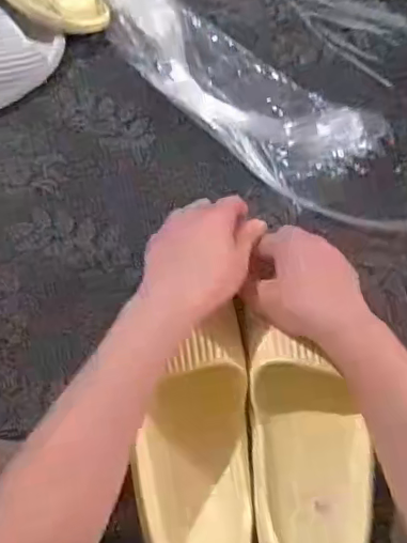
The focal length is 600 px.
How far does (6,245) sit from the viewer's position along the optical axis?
583 mm

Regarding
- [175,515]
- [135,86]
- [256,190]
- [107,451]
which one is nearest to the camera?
[107,451]

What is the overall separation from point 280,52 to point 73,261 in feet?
1.190

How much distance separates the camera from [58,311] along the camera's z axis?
1.785 feet

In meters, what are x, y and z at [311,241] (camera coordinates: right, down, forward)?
(0.089, -0.025, 0.501)

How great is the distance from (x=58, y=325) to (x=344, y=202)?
0.988ft

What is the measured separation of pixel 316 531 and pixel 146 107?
17.92 inches

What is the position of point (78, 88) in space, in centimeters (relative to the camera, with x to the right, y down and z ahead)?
(-14.4, -21.0, 68.3)

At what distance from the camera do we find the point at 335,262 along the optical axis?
1.584ft

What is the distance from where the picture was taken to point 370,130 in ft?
2.084

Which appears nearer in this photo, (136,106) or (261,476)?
(261,476)

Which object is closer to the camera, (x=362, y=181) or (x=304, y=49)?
(x=362, y=181)

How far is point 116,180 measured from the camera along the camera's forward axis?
624 millimetres

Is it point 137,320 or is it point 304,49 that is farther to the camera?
point 304,49

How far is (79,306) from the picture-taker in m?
0.547

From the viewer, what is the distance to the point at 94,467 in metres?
0.400

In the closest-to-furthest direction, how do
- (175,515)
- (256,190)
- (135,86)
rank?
1. (175,515)
2. (256,190)
3. (135,86)

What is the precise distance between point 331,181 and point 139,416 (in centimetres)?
32.1

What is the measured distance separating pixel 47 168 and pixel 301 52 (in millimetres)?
333

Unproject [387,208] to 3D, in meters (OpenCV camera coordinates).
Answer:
(0.182, -0.062, 0.603)

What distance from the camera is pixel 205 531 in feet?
1.445

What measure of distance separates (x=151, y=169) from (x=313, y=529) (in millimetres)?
373

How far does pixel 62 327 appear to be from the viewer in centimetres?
53.5
